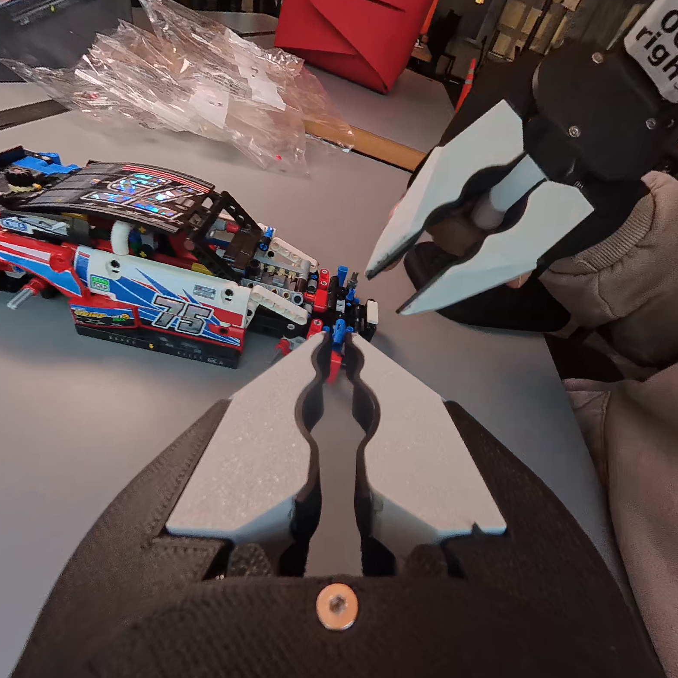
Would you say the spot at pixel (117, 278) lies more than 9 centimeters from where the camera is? Yes.
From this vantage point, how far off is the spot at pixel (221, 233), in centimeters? Around 25.4 centimeters.
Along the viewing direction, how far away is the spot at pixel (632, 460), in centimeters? Around 21.5 centimeters.
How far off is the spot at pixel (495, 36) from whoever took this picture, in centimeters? Around 528.9 centimeters.
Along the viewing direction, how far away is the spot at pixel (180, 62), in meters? Around 0.433 meters.
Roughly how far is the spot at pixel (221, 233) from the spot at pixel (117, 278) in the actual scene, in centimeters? Around 7.8 centimeters.
